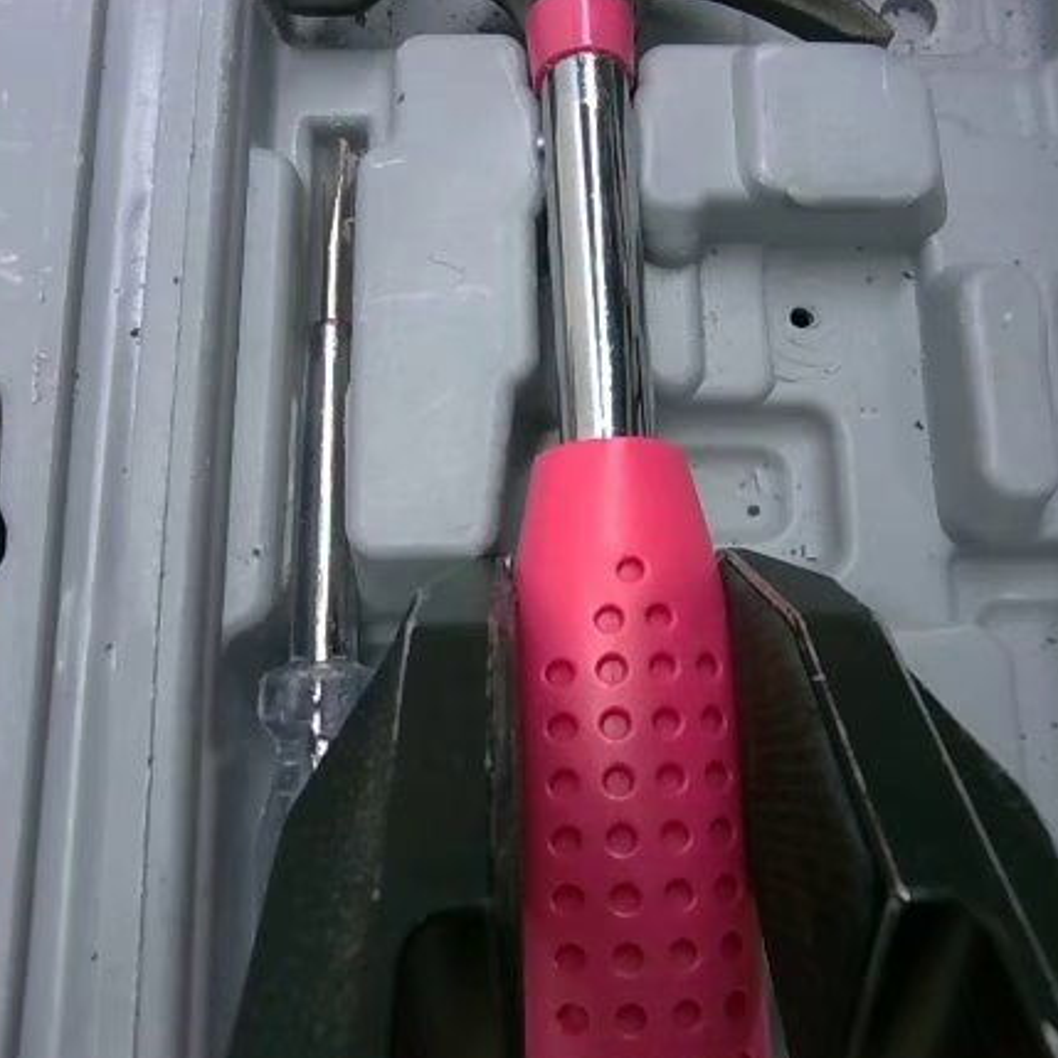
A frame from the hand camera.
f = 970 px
1. I'd like the real length of the thin metal rod located at (590, 134), please. Round it.
Measured along its longest side, the thin metal rod located at (590, 134) is about 0.04 m.
2. How far away does the hammer located at (644, 975) sit from the point where this was shot? Round it.
The camera sees the hammer located at (644, 975) at a depth of 0.08 m.
3. what is distance of the thin metal rod located at (590, 134) to the camera
Round it.
As far as I can tell, the thin metal rod located at (590, 134) is 0.10 m from the camera.
